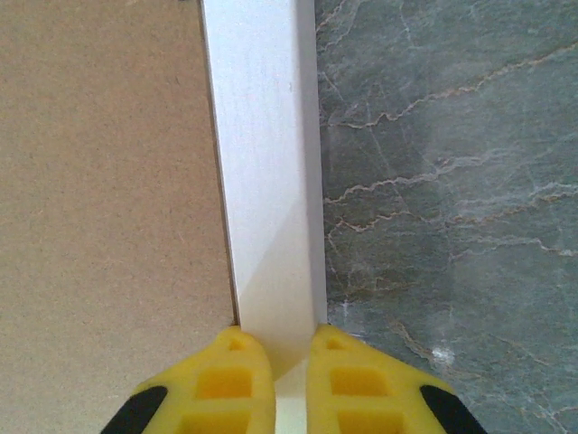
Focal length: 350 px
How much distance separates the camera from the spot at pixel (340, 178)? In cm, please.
9.7 centimetres
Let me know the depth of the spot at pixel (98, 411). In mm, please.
144 millimetres
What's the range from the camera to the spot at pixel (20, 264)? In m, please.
0.127 metres
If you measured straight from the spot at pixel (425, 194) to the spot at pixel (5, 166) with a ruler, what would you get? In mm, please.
132 millimetres
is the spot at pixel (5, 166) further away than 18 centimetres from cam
no
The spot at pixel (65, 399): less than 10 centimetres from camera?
no
